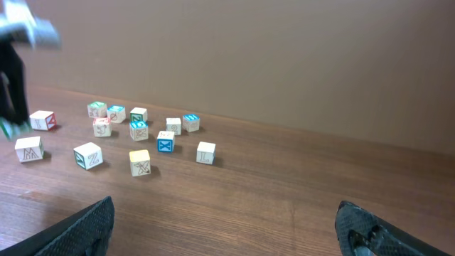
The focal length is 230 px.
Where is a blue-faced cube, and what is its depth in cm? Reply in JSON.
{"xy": [166, 136], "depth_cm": 44.8}
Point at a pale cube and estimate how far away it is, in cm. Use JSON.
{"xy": [87, 152], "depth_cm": 37.1}
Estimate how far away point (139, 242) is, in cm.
27.3
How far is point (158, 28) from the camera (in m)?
0.570
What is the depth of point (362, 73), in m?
0.543
